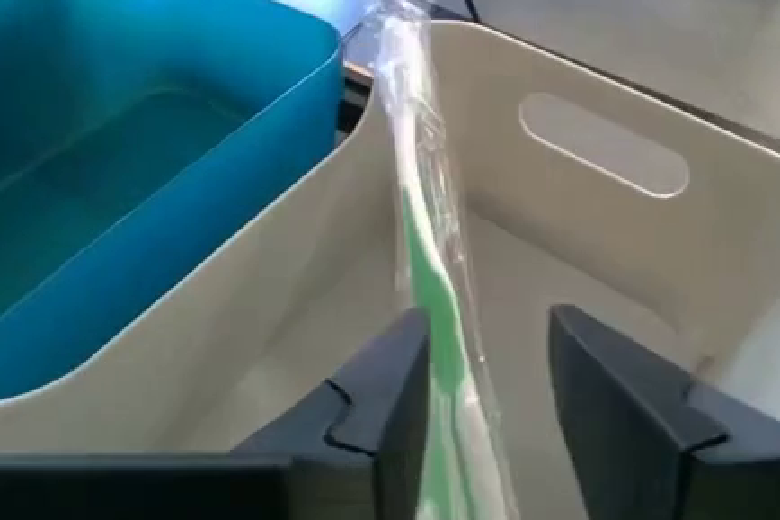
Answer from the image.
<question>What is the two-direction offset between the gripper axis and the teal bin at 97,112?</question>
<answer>left 16.5 centimetres, then up 1.3 centimetres</answer>
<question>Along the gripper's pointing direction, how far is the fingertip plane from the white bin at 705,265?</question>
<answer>approximately 7.0 centimetres</answer>
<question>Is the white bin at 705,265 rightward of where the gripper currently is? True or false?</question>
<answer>true</answer>
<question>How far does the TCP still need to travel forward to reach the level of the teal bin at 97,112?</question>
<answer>approximately 16.3 centimetres</answer>
